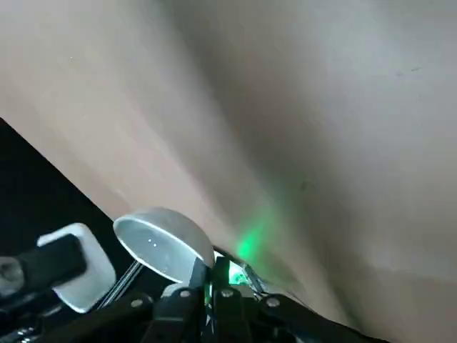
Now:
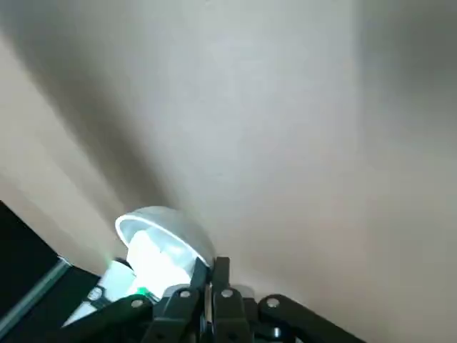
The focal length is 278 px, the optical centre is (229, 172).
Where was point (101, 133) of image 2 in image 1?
[190, 56]
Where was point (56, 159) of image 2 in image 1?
[130, 122]
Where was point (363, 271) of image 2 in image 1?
out of view
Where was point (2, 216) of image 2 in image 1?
[81, 206]
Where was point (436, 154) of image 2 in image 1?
out of view
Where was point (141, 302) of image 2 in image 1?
on the gripper
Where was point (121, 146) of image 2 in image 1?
[221, 69]
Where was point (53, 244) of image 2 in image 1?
hidden
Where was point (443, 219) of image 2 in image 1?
out of view
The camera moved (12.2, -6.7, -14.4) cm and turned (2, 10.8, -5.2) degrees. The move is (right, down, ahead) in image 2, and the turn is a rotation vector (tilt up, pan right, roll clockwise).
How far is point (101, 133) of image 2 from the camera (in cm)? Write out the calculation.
Same point in image 1: (190, 56)
Lens distortion: small
Without the rotation = (190, 56) rotated by (-2, -10.8, 5.2) degrees = (146, 57)
Shift in y = 57 - 133 = -76 px
Pixels from centre = 57 - 172 = -115 px
Depth = (focal length * move down - pixels from centre * move ahead) / shift = (278 * (-6.7) - (-115) * (-14.4)) / (-76) = (-1862.6 - 1656) / (-76) = -3518.6 / (-76) = 46.3 cm
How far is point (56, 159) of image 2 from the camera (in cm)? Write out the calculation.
Same point in image 1: (130, 122)
Lens distortion: small
Without the rotation = (130, 122) rotated by (-2, -10.8, 5.2) degrees = (72, 116)
Shift in y = 116 - 159 = -43 px
Pixels from centre = 116 - 172 = -56 px
Depth = (focal length * move down - pixels from centre * move ahead) / shift = (278 * (-6.7) - (-56) * (-14.4)) / (-43) = (-1862.6 - 806.4) / (-43) = -2669 / (-43) = 62.1 cm
